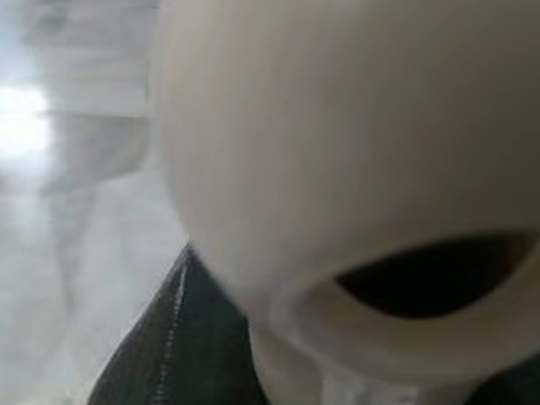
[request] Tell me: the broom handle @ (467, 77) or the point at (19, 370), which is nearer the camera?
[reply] When the broom handle @ (467, 77) and the point at (19, 370) are compared by distance to the camera, the closer is the broom handle @ (467, 77).
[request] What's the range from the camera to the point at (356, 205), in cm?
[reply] In camera coordinates, the point at (356, 205) has a depth of 5 centimetres.
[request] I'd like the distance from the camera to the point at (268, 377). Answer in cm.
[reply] The z-distance from the camera to the point at (268, 377) is 6 centimetres.
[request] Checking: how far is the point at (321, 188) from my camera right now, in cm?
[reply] The point at (321, 188) has a depth from the camera of 5 centimetres.
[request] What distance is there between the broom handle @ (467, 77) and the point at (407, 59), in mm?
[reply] The point at (407, 59) lies at a distance from the broom handle @ (467, 77) of about 4 millimetres.
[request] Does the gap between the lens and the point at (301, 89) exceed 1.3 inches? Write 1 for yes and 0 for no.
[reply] 1
